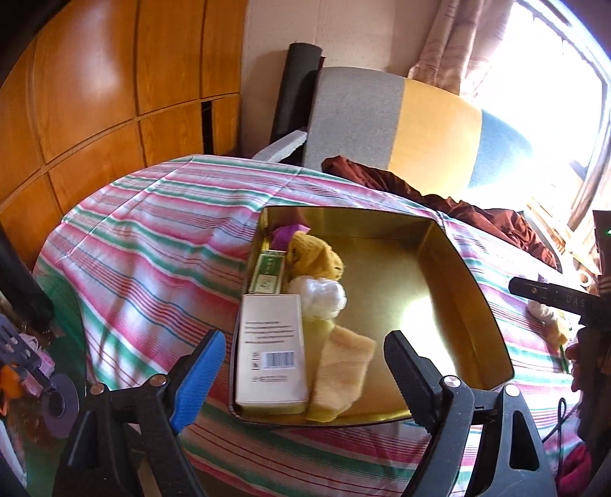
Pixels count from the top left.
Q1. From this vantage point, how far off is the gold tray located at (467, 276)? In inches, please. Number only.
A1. 10.2

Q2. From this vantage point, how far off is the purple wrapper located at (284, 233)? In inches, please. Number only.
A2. 12.5

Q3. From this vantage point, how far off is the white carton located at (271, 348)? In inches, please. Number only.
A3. 6.8

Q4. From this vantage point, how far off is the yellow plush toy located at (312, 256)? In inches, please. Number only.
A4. 10.1

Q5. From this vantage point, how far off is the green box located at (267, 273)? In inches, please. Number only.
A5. 10.2

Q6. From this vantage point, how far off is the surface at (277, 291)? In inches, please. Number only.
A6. 9.5

